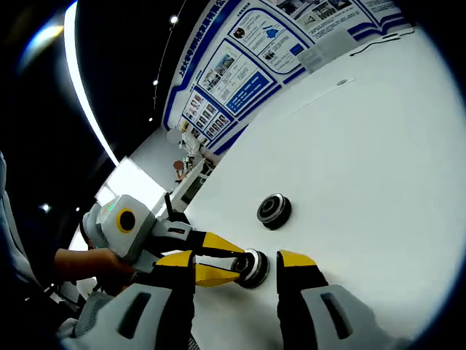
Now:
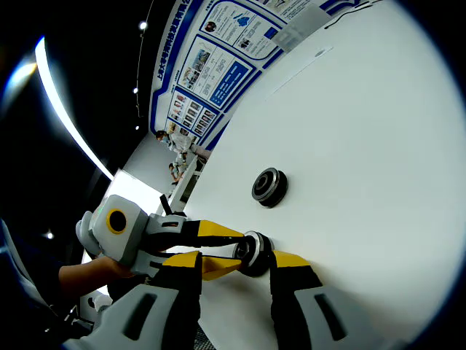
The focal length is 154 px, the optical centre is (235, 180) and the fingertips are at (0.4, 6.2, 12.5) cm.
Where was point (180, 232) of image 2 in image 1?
[185, 239]
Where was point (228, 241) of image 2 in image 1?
[229, 255]
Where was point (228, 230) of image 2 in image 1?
[231, 245]
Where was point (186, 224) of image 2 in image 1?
[192, 233]
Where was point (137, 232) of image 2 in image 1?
[144, 233]
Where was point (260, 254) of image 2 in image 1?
[258, 270]
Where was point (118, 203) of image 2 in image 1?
[130, 204]
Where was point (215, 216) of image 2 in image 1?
[218, 230]
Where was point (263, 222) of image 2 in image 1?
[265, 241]
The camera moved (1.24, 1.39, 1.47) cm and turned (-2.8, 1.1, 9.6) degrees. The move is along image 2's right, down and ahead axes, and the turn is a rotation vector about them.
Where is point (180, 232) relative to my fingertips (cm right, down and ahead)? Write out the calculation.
In image 1: (185, 239)
Lens distortion: too large to triangulate
Depth by eye ≈ 15.1 cm
Right of the camera ≈ -6.0 cm
Down from the camera ≈ 5.5 cm
From the fingertips = (right, down, depth) - fingertips = (-6.0, 5.5, 15.1) - (0.4, 6.2, 12.5) = (-6.4, -0.7, 2.6) cm
If I closed now, would that point be between the fingertips? no
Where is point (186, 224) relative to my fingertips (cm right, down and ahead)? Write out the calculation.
In image 1: (192, 233)
Lens distortion: too large to triangulate
Depth by eye ≈ 15.7 cm
Right of the camera ≈ -5.4 cm
Down from the camera ≈ 4.8 cm
From the fingertips = (right, down, depth) - fingertips = (-5.4, 4.8, 15.7) - (0.4, 6.2, 12.5) = (-5.8, -1.4, 3.2) cm
If I closed now, would that point be between the fingertips? no
